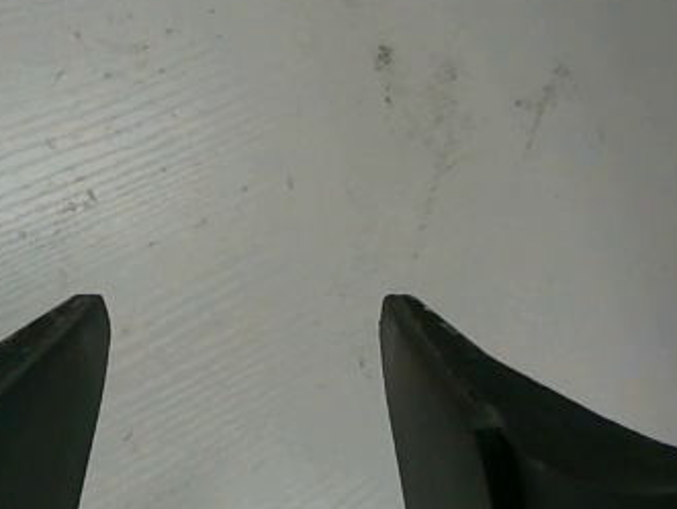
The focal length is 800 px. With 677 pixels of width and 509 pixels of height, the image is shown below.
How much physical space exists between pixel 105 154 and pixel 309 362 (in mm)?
91

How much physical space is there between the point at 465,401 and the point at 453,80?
243 millimetres

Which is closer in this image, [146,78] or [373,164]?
[146,78]

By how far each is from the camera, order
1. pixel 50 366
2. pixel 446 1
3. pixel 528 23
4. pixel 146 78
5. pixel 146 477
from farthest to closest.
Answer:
1. pixel 528 23
2. pixel 446 1
3. pixel 146 78
4. pixel 146 477
5. pixel 50 366

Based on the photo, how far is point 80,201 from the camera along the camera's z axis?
0.223 meters

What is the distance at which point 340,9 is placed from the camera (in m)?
0.295

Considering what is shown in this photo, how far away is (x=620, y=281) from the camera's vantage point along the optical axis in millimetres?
349

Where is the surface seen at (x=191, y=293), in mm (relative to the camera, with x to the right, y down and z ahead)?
(-44, 12, 237)

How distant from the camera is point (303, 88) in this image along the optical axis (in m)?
0.277

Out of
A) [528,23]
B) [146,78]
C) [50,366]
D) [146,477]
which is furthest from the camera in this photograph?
[528,23]

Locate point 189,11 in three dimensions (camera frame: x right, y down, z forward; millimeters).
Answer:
(-49, -80, 257)

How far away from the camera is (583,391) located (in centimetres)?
32.2

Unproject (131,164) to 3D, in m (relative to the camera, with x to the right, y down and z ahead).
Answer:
(-0.062, -0.027, 0.234)

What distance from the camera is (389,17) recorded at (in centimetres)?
30.8

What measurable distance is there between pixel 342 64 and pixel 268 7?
0.111 feet

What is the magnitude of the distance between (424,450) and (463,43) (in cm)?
24.6

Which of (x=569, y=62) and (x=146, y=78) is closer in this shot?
(x=146, y=78)

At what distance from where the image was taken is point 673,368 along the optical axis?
1.166 feet

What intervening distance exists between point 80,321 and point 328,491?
0.141m

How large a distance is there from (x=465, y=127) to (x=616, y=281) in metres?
0.096

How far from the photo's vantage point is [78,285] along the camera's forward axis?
218 mm

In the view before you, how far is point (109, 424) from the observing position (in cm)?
21.5

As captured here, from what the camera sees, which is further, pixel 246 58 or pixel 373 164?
pixel 373 164
